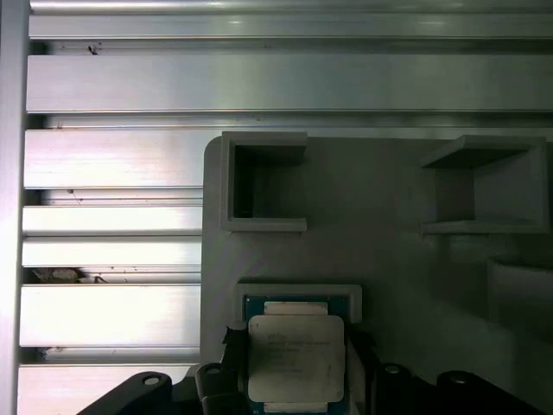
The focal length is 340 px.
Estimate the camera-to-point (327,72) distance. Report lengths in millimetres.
Point (327,72) sits about 179 mm away.

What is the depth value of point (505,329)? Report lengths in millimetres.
Somewhere near 166 mm.

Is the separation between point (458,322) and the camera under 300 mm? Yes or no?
yes

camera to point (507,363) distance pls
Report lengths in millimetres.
It's roughly 166 mm from the lens.

